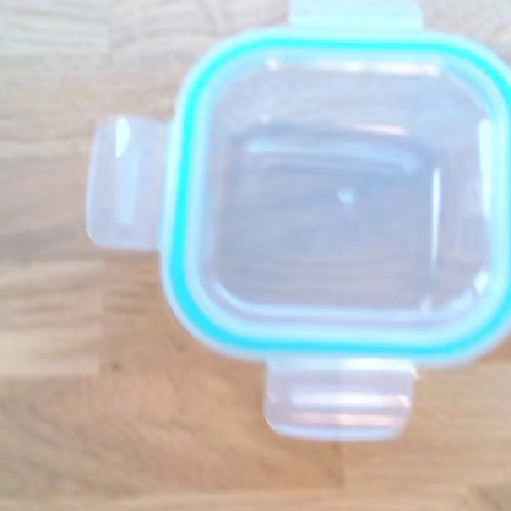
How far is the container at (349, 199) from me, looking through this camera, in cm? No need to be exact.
32 centimeters
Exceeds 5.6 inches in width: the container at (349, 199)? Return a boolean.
true
